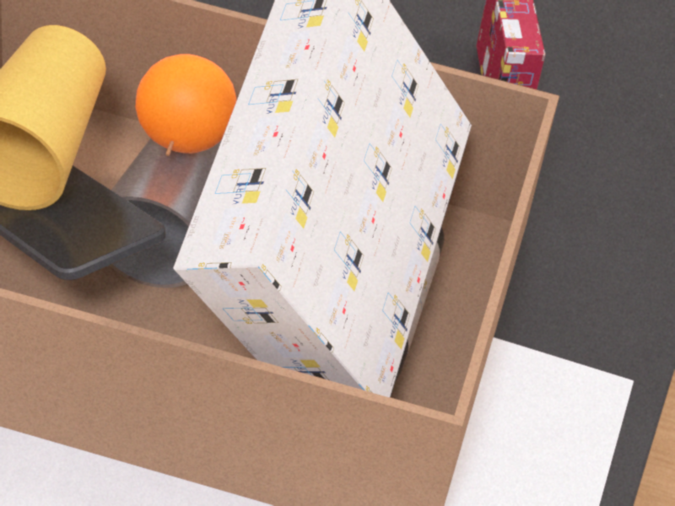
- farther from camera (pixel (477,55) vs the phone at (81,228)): Pixel (477,55).
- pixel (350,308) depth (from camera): 110.7 centimetres.
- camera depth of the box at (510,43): 138.6 centimetres.
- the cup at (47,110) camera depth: 116.7 centimetres.
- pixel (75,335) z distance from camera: 110.0 centimetres.
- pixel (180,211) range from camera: 121.8 centimetres.
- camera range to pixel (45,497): 114.6 centimetres.
